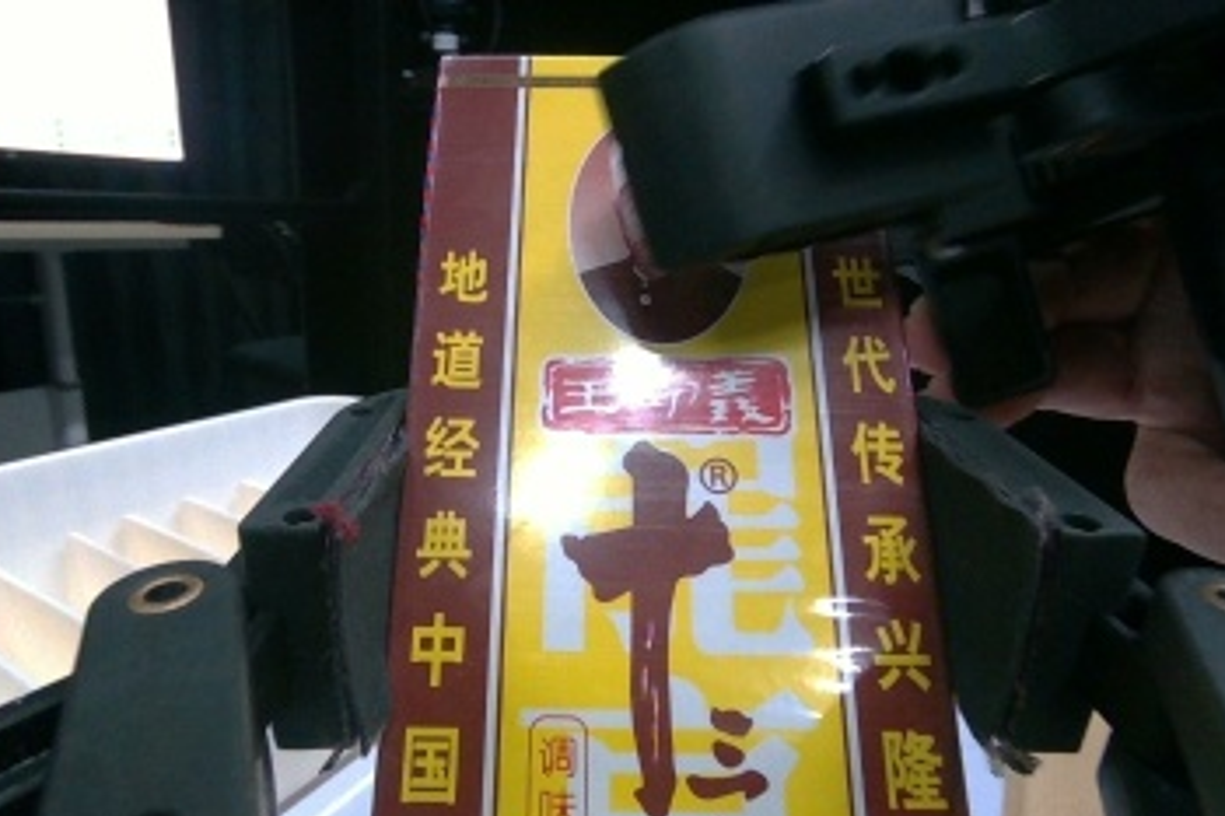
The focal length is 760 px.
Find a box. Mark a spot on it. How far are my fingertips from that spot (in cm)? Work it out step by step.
Where the fingertips would meet: at (646, 471), depth: about 11.4 cm
Box: at (670, 663), depth: about 8.3 cm
Forward = object depth - fingertip depth = 8.3 - 11.4 = -3.1 cm
Right of the fingertips: about 0.0 cm
Down from the fingertips: about 1.9 cm
Distance = sqrt(forward^2 + right^2 + down^2) = sqrt((-3.1)^2 + 0.0^2 + 1.9^2) = 3.6 cm
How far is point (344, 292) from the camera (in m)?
1.519
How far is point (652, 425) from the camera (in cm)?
9.2
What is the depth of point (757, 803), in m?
0.079
